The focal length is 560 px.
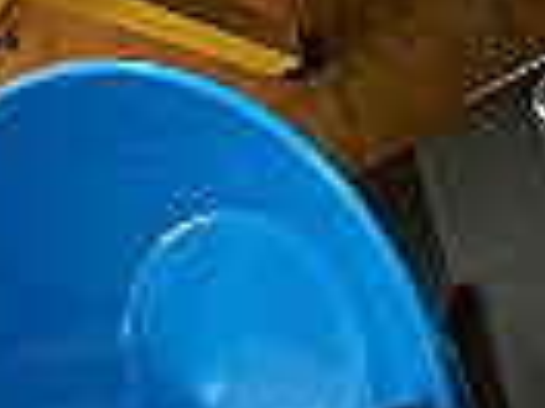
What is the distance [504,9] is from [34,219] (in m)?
0.83

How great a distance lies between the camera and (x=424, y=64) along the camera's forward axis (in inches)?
36.27

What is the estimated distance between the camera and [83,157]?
0.18 meters

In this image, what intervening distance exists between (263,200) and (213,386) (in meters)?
0.06

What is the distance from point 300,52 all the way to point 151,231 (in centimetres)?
88.6

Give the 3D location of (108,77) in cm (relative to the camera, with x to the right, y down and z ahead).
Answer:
(-4.0, -3.1, 14.2)

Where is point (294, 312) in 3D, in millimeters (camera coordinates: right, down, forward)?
(7, 33, 172)

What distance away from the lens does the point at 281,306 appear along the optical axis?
0.17 meters

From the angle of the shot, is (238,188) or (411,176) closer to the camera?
(238,188)

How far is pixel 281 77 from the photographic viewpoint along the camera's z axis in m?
1.17

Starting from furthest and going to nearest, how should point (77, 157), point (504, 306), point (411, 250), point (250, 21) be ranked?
point (250, 21) → point (411, 250) → point (504, 306) → point (77, 157)

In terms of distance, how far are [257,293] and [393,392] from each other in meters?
0.06

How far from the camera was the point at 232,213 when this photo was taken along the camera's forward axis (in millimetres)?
192

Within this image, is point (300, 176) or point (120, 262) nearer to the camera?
point (300, 176)

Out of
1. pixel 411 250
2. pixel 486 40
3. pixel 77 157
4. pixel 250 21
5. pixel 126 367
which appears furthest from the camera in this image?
pixel 250 21

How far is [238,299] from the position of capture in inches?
7.22

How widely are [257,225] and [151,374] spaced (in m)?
0.06

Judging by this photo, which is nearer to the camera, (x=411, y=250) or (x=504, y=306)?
(x=504, y=306)

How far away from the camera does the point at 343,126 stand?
1046 mm

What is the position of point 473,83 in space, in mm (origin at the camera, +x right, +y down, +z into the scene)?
(320, -193, 854)

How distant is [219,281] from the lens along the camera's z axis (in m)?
0.19

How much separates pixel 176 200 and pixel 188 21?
2.373 ft

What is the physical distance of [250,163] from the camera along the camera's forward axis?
165mm
